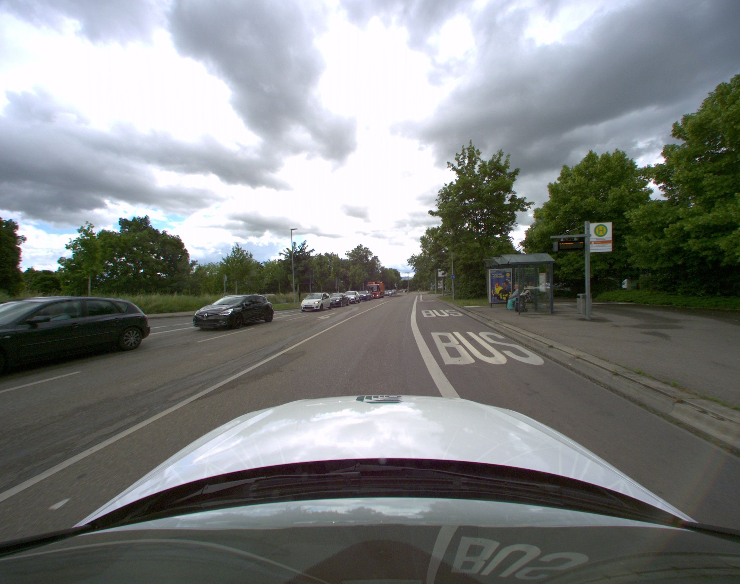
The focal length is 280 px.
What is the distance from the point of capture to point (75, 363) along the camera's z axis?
5901 millimetres

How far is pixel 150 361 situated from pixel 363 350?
4660 millimetres

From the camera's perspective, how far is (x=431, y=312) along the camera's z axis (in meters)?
16.3

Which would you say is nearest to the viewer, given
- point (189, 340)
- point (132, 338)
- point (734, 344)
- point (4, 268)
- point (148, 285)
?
point (734, 344)

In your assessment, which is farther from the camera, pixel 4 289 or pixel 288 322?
pixel 4 289

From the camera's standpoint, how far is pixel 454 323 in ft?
37.1

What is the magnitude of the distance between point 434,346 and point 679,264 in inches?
655

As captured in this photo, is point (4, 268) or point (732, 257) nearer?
point (732, 257)

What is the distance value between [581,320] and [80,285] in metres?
36.2

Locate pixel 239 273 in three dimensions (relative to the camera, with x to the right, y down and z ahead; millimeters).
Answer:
(-15342, -1852, 31199)

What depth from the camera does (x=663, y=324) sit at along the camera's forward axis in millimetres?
8200

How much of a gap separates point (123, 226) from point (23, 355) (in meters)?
30.3

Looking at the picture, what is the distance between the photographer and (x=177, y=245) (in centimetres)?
2954

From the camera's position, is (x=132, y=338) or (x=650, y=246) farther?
(x=650, y=246)

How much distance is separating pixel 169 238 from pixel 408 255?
53.4 metres

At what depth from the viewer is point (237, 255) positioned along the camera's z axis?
29986mm

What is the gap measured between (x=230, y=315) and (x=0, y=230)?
863 inches

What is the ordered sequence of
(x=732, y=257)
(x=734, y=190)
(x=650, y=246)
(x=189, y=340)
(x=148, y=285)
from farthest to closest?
(x=148, y=285), (x=650, y=246), (x=734, y=190), (x=732, y=257), (x=189, y=340)

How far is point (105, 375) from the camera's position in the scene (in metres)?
4.93

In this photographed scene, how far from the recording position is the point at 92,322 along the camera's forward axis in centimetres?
642

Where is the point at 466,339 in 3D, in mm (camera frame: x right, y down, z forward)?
(2618, 1393, 7943)

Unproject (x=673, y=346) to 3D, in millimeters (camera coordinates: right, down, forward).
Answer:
(6102, 1131, 5668)

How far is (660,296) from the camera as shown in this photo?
15.6 m
